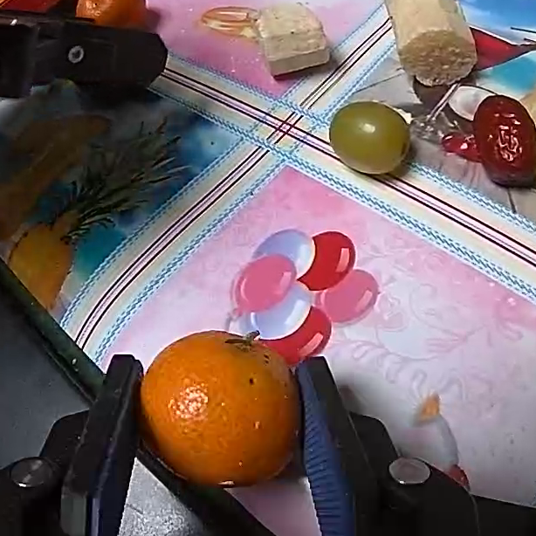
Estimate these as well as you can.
in this photo, which way does the orange at pixel <217, 395> have to slide to end up at the green grape at pixel <367, 134>: right or left?
=> right
Horizontal direction for moving the orange at pixel <217, 395> to the red date at pixel <508, 142>? (left/right)
=> right
relative to the red date at pixel <508, 142>, is the orange at pixel <217, 395> down or up in the photo
=> down
can you tell me if the orange at pixel <217, 395> is down or up from the green grape at pixel <367, 134> in the picture?
=> down
